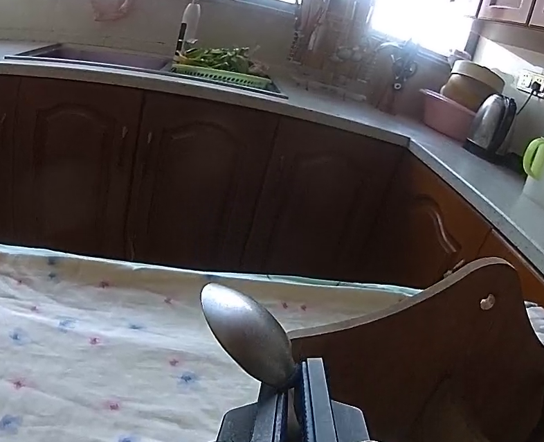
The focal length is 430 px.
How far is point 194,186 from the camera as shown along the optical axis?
1.146 metres

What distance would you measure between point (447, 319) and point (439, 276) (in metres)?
0.817

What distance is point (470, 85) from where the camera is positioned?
1.350 meters

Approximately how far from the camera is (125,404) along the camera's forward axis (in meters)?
0.249

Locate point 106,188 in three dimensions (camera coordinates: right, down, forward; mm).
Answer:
(-455, -95, 1115)

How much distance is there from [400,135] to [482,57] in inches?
38.17

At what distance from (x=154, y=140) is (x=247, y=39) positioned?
0.631 meters

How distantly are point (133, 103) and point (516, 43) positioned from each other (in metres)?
1.447

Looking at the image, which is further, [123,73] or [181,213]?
[181,213]

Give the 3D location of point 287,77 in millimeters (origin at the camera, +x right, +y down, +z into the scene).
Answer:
(51, -502, 1442)

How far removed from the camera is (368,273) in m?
1.232

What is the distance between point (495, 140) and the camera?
1212 millimetres

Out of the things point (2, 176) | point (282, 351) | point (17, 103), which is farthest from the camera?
point (2, 176)

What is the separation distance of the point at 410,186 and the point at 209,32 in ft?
2.946

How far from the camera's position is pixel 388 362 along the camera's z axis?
14.2 cm

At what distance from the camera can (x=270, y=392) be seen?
10.0cm

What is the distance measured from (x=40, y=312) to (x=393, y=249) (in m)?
0.960

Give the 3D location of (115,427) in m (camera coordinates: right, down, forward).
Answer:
(-0.099, 0.126, 0.231)

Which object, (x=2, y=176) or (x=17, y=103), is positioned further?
(x=2, y=176)

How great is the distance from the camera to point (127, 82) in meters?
0.985

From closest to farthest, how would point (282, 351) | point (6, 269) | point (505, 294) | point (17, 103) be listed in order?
point (282, 351), point (505, 294), point (6, 269), point (17, 103)

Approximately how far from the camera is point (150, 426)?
0.239m

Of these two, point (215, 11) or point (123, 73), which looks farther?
point (215, 11)
